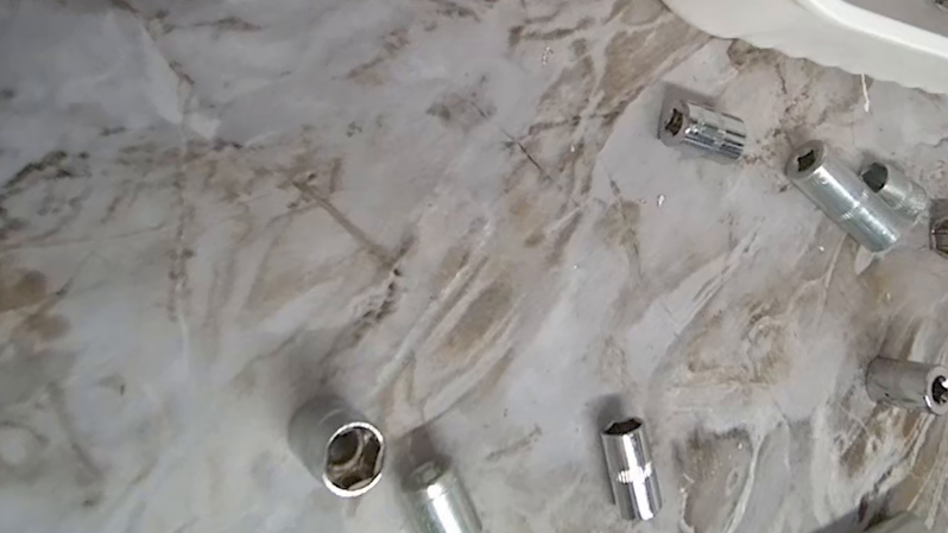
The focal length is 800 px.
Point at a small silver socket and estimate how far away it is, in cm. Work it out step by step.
Location: (691, 125)
Edge pixels: (661, 117), (745, 142)
Apparent size = √((745 − 661)² + (142 − 117)²) = 88 px
Actual size ≈ 2.8 cm
Depth = focal length × actual size ÷ apparent size = 800 × 2.8 ÷ 88 = 25.5 cm
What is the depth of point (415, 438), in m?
0.215
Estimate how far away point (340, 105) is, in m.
0.212
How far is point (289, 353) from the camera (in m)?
0.201
